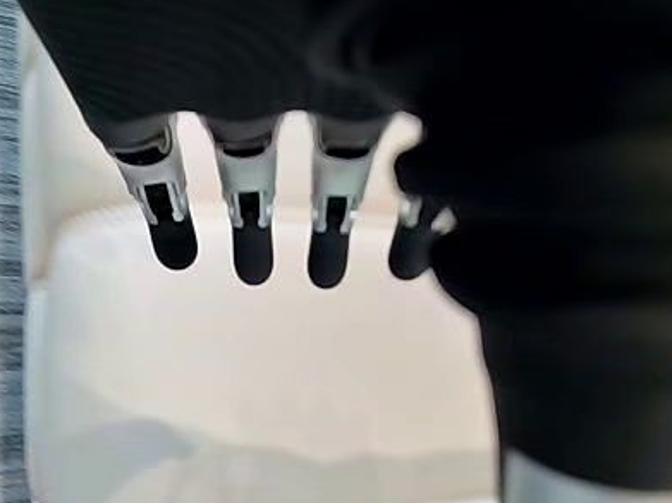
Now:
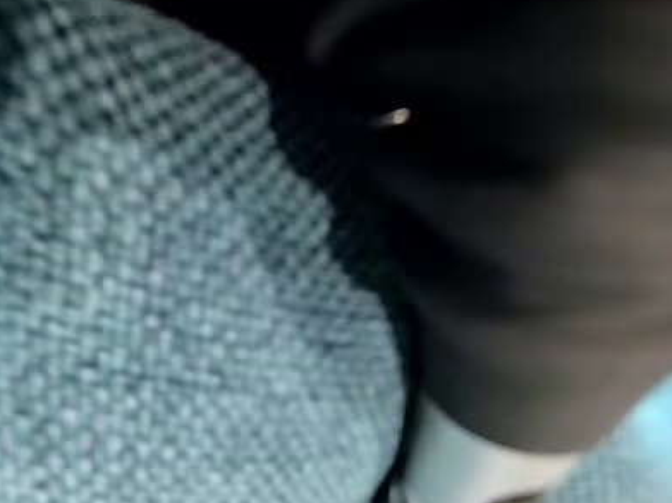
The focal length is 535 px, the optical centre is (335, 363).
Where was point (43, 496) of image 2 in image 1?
out of view
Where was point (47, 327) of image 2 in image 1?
out of view
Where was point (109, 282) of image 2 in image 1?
out of view
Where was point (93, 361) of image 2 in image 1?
out of view
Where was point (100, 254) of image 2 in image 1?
out of view
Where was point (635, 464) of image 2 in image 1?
out of view
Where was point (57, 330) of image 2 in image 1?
out of view
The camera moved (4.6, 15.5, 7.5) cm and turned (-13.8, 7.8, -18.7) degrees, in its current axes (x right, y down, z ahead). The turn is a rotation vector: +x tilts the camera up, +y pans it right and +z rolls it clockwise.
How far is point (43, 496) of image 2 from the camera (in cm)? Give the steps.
Match in image 1: out of view, so can't triangulate
Estimated depth ≈ 6.4 cm
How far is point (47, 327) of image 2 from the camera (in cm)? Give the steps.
Match in image 1: out of view, so can't triangulate
Estimated depth ≈ 6.2 cm
